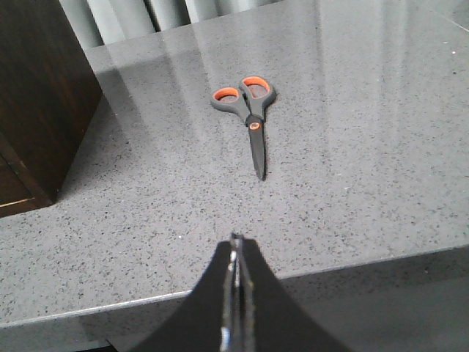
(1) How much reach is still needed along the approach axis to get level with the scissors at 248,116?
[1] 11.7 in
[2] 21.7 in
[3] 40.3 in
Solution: 1
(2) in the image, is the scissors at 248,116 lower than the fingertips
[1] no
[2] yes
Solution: 1
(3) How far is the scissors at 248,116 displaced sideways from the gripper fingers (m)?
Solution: right by 0.016 m
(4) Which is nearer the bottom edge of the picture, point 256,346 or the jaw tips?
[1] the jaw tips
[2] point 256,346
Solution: 2
